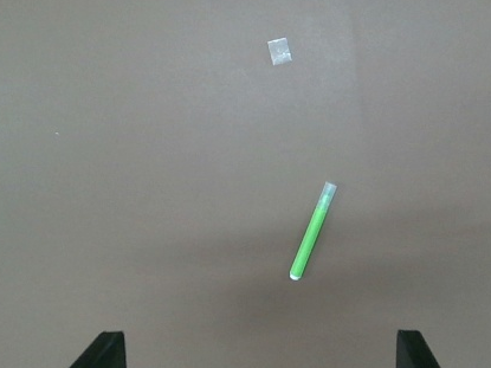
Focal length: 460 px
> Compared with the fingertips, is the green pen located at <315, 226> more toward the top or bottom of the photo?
top
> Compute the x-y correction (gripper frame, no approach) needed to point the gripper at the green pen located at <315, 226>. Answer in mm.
right: 40 mm; down: 48 mm
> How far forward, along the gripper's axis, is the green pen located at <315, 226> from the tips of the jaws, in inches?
16.2 in
